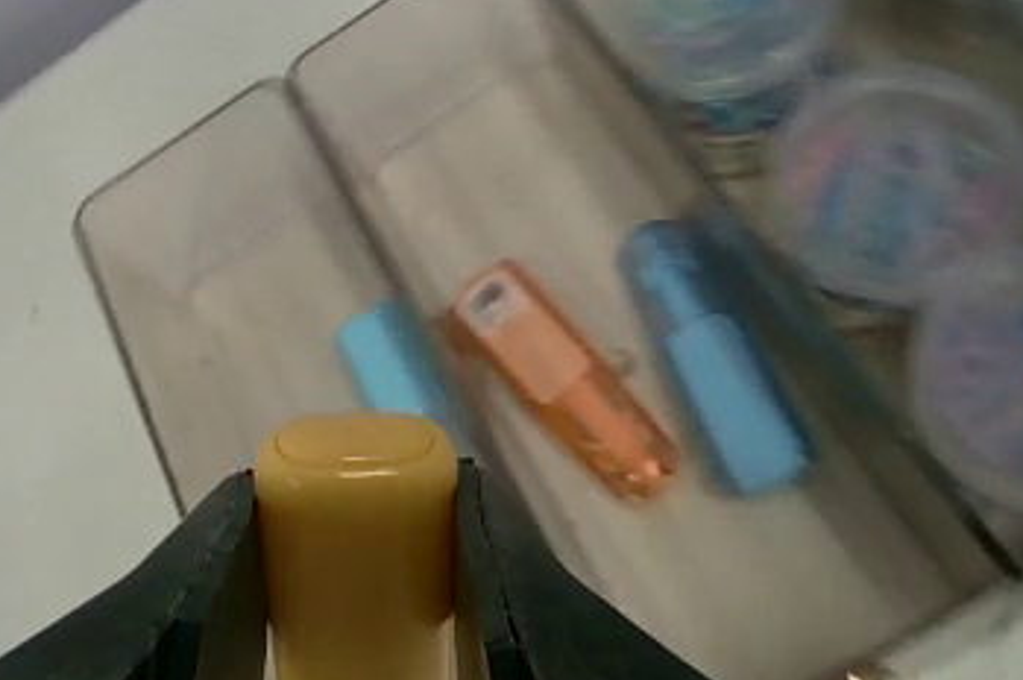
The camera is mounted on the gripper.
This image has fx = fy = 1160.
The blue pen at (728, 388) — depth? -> 30.2 cm
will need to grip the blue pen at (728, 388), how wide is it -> 2.3 cm
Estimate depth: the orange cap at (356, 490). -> 12.6 cm
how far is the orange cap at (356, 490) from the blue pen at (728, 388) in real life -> 19.8 cm
